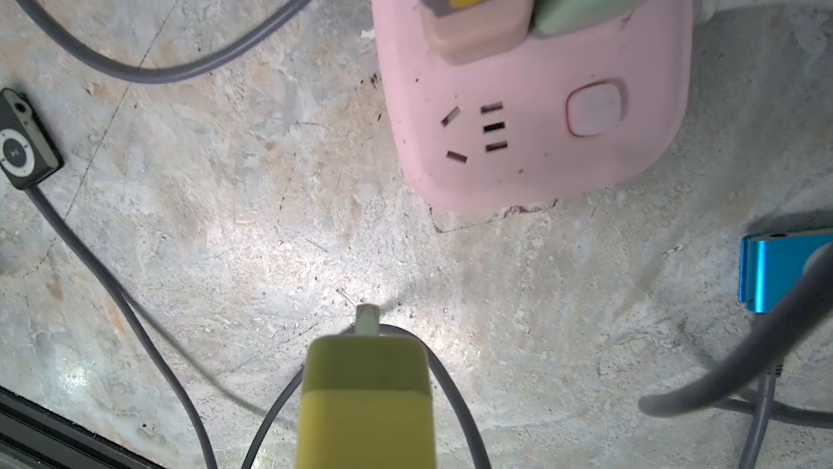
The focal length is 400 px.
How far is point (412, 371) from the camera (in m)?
0.079
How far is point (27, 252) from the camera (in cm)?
24.5
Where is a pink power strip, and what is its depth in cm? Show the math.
Position in the image: (545, 121)
Edge pixels: (378, 55), (682, 116)
Span in pixels = √((682 - 378)² + (116 - 55)²) = 310 px
Physical span ≈ 10.4 cm
Distance = focal length × physical span / span in pixels = 400 × 10.4 / 310 = 13.4 cm
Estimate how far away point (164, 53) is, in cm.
19.0
